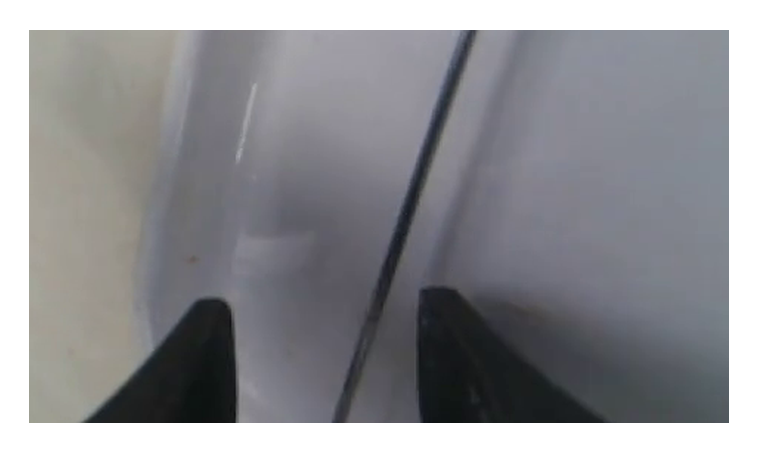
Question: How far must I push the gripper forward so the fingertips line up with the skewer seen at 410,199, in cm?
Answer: 2.0 centimetres.

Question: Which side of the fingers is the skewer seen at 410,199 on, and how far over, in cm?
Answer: 1.6 centimetres to the right.

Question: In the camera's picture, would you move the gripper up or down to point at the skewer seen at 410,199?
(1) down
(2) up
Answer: 2

